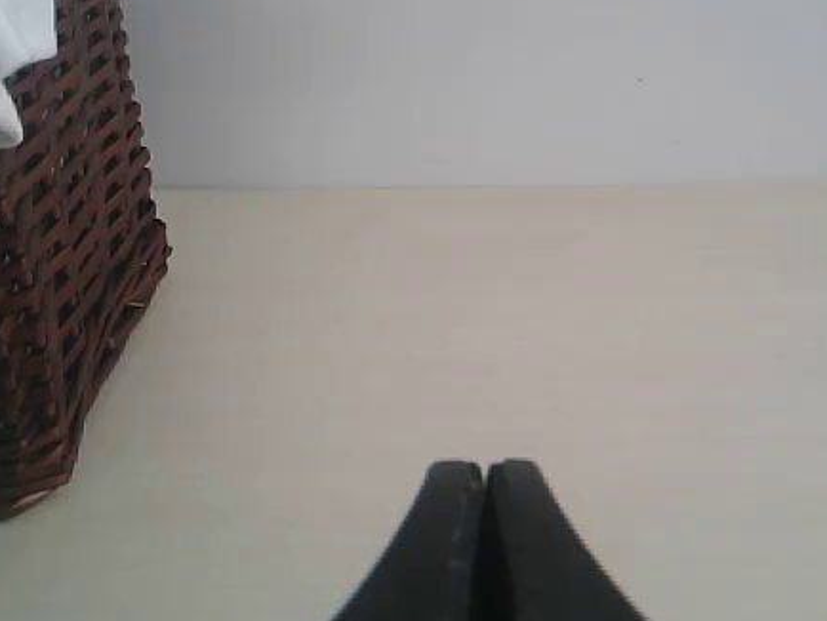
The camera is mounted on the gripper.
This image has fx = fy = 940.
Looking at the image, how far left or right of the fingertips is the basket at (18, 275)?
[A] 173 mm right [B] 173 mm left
[B] 173 mm left
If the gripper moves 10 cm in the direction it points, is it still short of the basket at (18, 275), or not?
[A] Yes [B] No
[A] Yes
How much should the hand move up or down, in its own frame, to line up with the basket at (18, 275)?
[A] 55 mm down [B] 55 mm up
[A] 55 mm down
